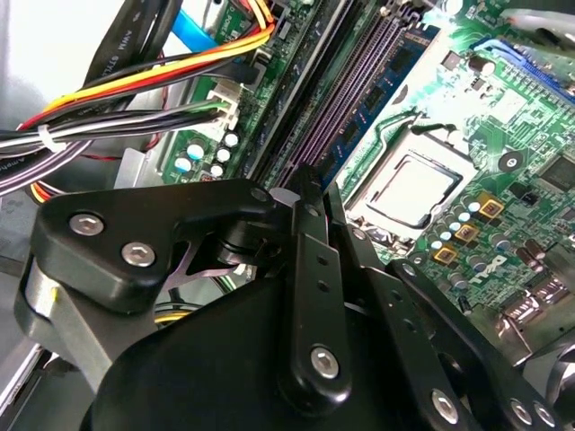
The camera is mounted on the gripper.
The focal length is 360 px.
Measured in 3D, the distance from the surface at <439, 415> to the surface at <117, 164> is 187 millimeters.
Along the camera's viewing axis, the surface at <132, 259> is 73 millimeters out.
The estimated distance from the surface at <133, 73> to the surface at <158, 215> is 49 millimeters.
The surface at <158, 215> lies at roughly 87 millimeters from the camera.
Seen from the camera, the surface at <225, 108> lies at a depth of 141 millimeters.
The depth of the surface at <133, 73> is 106 millimeters.
